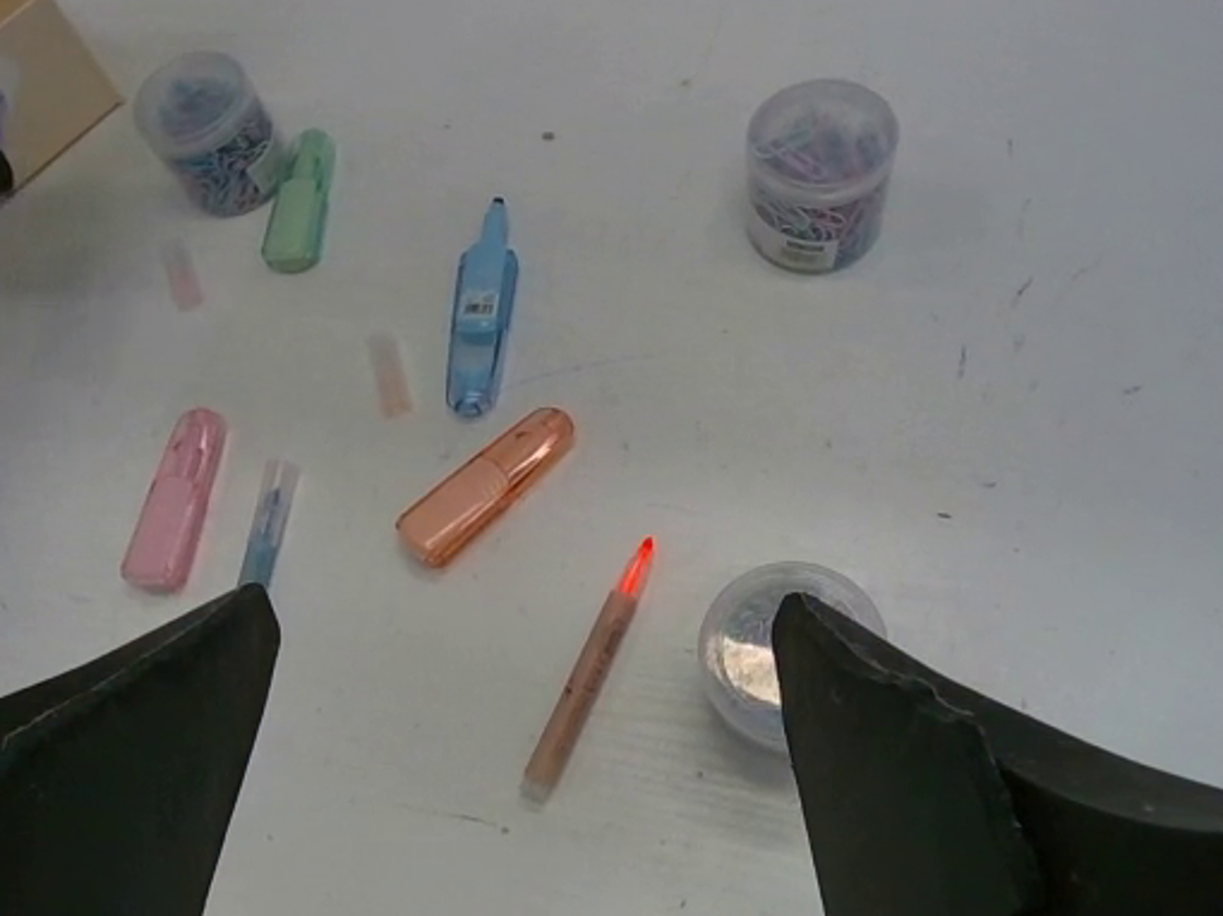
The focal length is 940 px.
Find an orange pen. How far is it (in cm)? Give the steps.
Position in the image: (591, 672)
Endpoints: (530, 799), (652, 541)
Size in the image = sqrt((652 - 530)**2 + (799 - 541)**2) = 285 px
True size ~ 10.7 cm
Distance from the camera = focal length * true size / size in the image = 940 * 10.7 / 285 = 35.3 cm
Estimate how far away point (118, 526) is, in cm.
41.8
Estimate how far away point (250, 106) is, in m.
0.446
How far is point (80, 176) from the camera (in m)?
0.515
